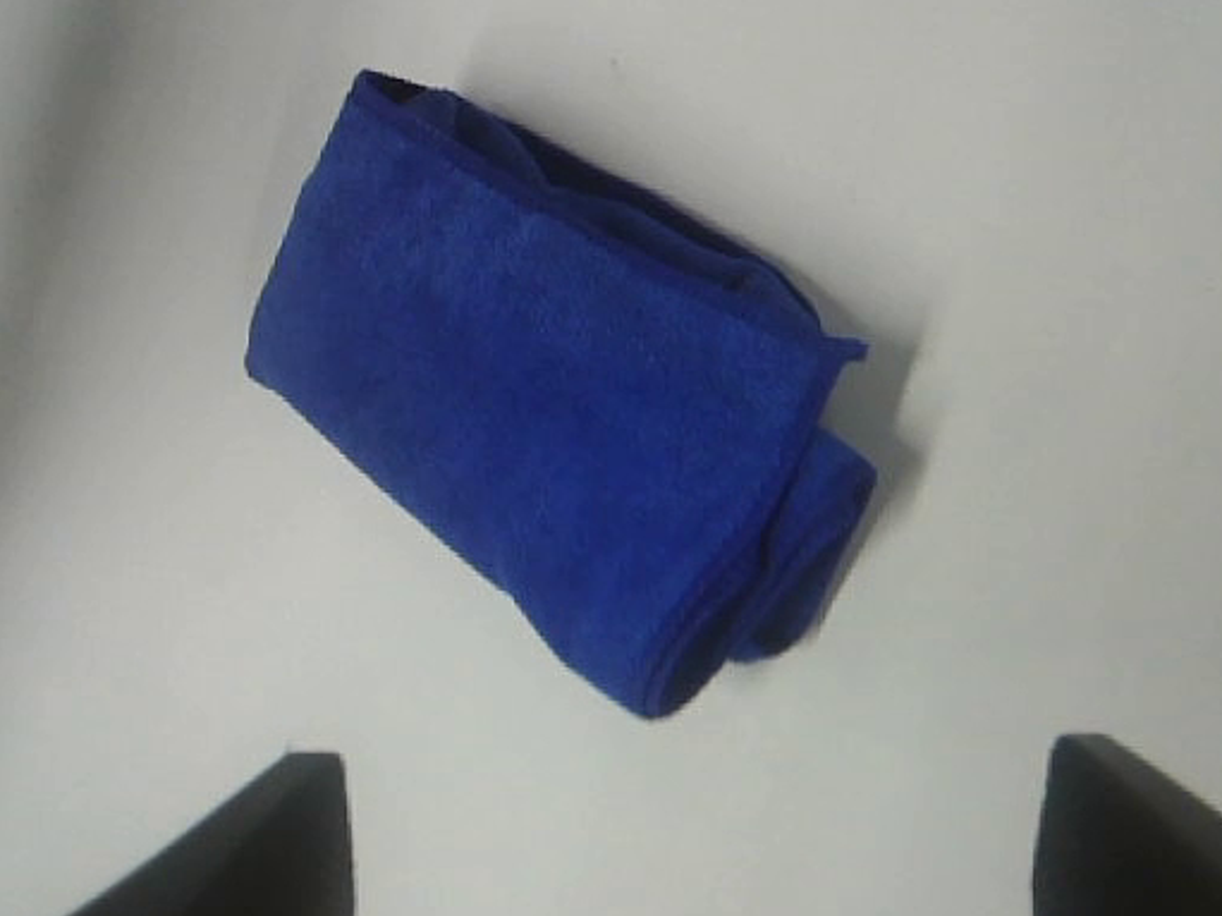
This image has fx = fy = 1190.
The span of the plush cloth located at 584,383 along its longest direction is 163mm.
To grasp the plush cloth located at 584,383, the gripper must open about 108mm.
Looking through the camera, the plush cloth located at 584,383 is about 269mm away.
